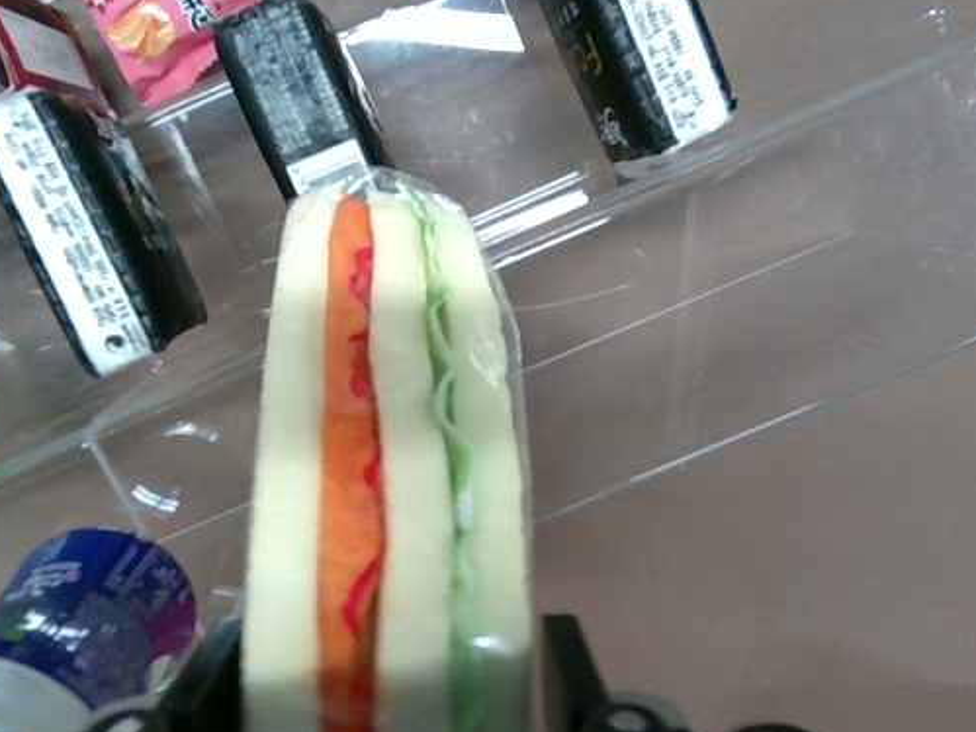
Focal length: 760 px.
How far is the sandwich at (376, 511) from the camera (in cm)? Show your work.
Physical size ~ 5.0 cm
Edge pixels: (253, 511), (525, 511)
Size in pixels = 525 - 253 = 272 px
Distance = focal length * physical size / size in pixels = 760 * 5.0 / 272 = 14.0 cm
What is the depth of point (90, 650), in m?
0.163
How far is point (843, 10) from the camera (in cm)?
32.4
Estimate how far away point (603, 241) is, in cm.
34.5
